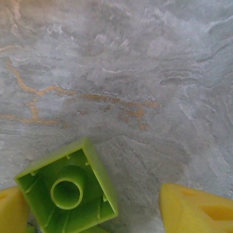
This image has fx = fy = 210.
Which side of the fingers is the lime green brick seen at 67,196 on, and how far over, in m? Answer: 0.012 m left to line up with the lime green brick seen at 67,196.
